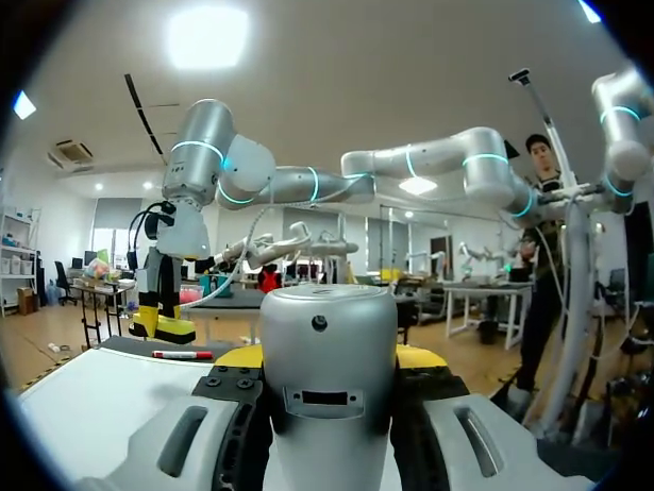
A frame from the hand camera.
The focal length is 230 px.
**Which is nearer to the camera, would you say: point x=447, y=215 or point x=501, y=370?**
Point x=501, y=370

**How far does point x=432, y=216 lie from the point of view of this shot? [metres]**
4.96 metres

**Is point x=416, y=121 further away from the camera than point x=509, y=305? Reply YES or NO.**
NO

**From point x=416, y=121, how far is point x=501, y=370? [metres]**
2.80 metres

